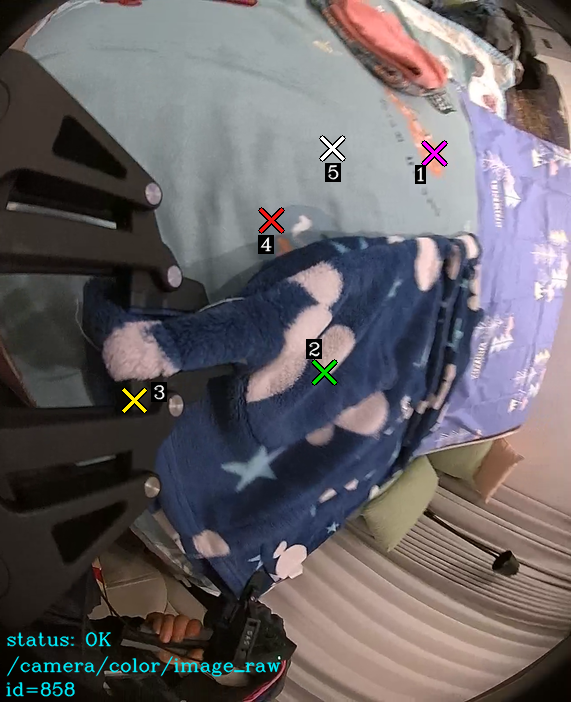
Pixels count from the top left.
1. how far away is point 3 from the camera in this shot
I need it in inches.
2.6in
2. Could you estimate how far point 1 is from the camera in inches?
11.1in
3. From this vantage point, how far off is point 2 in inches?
6.3in
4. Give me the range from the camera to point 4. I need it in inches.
5.6in
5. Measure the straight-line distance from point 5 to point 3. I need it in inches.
7.6in
